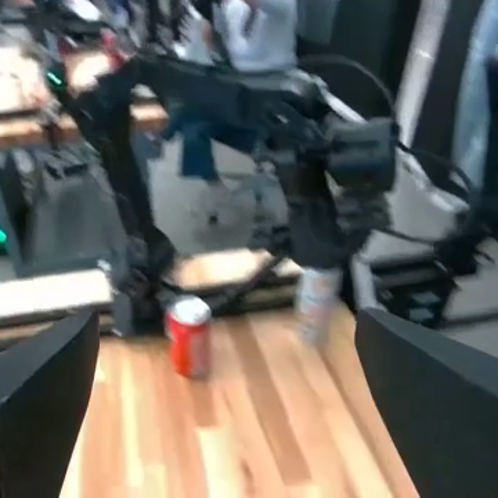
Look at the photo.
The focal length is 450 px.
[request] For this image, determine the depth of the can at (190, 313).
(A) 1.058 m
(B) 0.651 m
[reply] B
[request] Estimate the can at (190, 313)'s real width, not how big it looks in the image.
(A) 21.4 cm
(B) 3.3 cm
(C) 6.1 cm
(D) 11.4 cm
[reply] C
